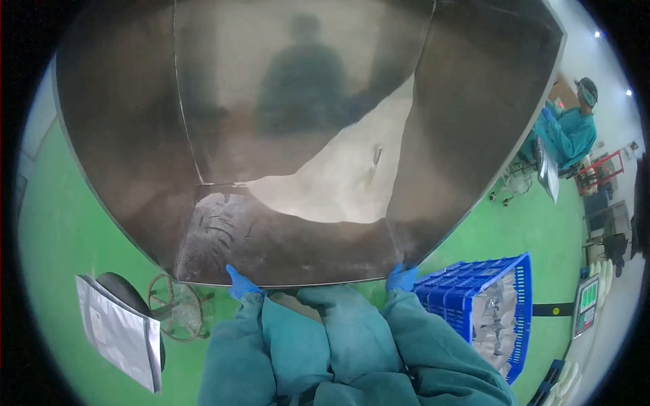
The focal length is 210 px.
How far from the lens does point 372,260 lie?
629 mm

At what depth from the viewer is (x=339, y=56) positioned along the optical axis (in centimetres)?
79.0

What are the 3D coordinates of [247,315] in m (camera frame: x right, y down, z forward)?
(-0.193, 0.247, 0.396)

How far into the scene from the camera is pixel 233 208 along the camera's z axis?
0.664 metres

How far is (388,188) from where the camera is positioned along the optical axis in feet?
2.286

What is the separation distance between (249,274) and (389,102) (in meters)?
0.661

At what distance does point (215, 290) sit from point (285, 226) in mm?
415

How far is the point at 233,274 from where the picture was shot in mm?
515

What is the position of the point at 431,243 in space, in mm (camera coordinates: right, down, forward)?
(278, 106, 534)

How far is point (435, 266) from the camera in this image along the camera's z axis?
106.4 centimetres

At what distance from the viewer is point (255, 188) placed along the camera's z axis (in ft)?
2.459

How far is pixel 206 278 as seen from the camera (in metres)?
0.489

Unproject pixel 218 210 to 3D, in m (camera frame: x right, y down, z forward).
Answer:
(-0.400, 0.016, 0.645)

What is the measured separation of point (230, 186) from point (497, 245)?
1.768 metres

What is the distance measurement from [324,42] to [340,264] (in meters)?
0.977

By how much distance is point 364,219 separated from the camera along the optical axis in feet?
2.413
